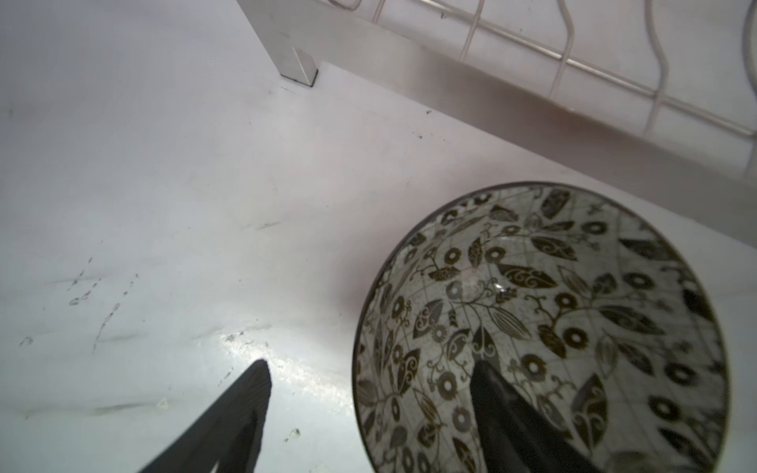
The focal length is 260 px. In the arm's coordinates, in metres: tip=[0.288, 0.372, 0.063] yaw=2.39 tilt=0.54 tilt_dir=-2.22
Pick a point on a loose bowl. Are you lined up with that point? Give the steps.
Loose bowl: at (552, 311)
Spot straight below the gripper: (365, 374)
Offset right in the image: about 0.084 m
Offset up in the image: about 0.014 m
Image right, in the arm's axes = (cos(yaw), sin(yaw)) = (cos(2.39), sin(2.39)) = (-0.731, 0.683)
Image up, in the arm's axes = (-sin(yaw), cos(yaw)) = (-0.683, -0.731)
Move = offset right * image right + offset up * image up = 0.084 * (-0.731, 0.683) + 0.014 * (-0.683, -0.731) = (-0.071, 0.047) m
New position = tip + move = (0.288, 0.372) + (-0.071, 0.047) = (0.217, 0.419) m
Length of the move = sqrt((-0.071)^2 + 0.047^2) = 0.085 m
Lined up (within 0.02 m)? 0.085 >= 0.02, so no
